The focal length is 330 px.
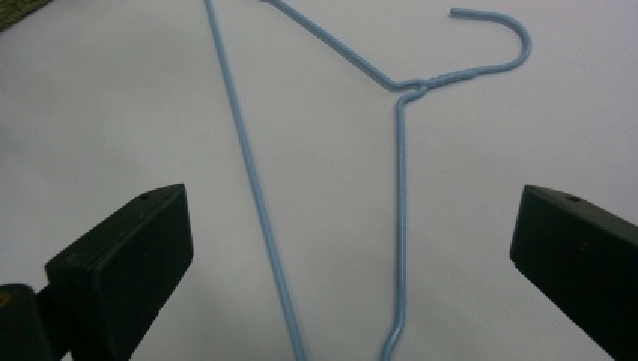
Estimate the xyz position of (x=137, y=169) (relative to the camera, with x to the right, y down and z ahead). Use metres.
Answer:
(-0.112, -0.007, 0.201)

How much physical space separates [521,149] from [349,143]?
0.097 metres

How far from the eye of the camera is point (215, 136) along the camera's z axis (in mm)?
206

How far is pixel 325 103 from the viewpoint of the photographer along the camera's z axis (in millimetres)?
209

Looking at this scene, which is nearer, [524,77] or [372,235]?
[372,235]

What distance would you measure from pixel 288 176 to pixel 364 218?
0.050 meters

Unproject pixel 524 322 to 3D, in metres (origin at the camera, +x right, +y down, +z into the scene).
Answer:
(0.095, 0.066, 0.150)

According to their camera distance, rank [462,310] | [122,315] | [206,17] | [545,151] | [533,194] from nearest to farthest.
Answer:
[122,315] < [533,194] < [462,310] < [545,151] < [206,17]

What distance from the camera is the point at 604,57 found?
20.5cm

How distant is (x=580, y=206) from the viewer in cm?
7.6

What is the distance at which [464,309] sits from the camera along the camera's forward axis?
6.10 inches

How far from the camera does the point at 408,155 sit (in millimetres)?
190

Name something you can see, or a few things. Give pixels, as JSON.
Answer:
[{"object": "hanger", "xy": [331, 151]}]

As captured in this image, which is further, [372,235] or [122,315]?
[372,235]

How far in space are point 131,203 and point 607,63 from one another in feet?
0.883

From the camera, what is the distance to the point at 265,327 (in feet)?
0.525

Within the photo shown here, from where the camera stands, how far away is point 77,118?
0.220 metres

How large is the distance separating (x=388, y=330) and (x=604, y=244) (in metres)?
0.108
